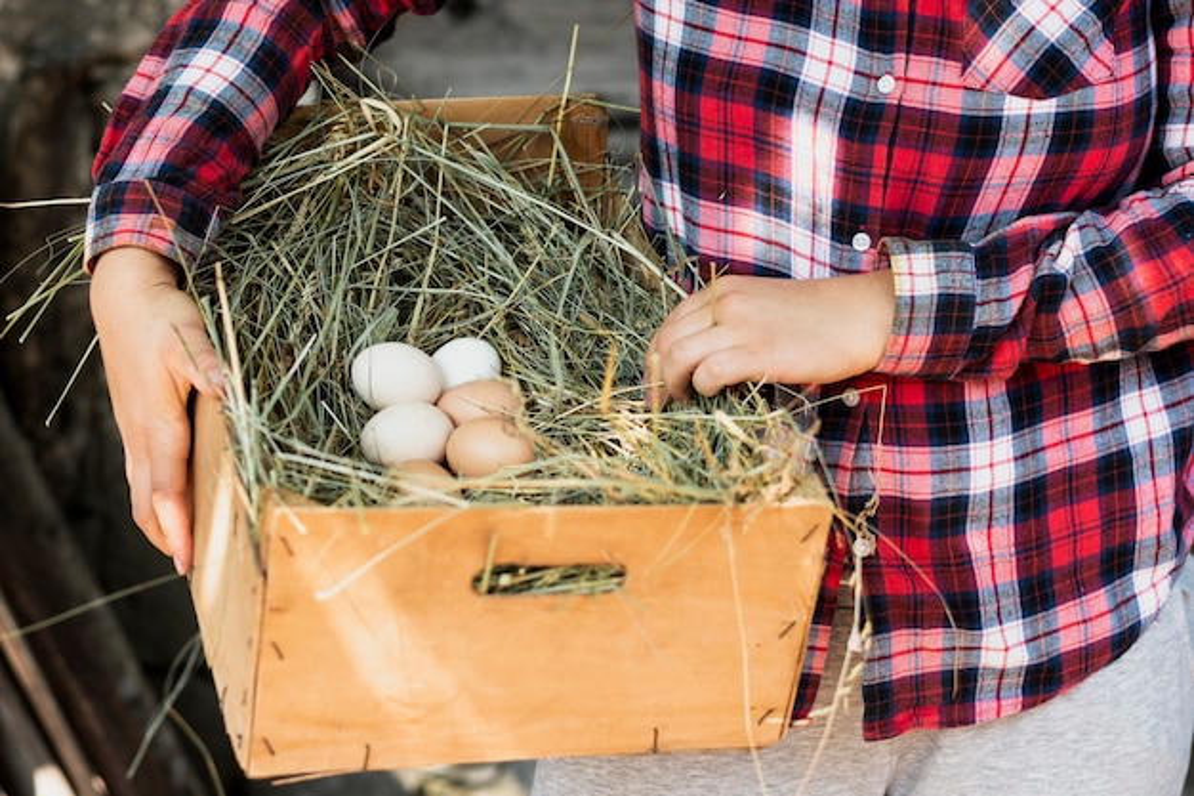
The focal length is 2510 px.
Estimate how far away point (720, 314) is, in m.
1.486
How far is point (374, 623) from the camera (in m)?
1.363
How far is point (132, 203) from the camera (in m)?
1.580
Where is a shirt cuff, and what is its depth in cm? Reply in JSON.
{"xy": [929, 308], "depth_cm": 150.0}
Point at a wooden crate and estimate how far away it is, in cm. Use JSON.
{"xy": [466, 653], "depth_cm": 139.0}
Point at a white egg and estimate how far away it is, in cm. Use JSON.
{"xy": [405, 434], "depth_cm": 154.5}
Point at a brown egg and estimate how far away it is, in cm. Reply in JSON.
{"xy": [479, 399], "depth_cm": 159.5}
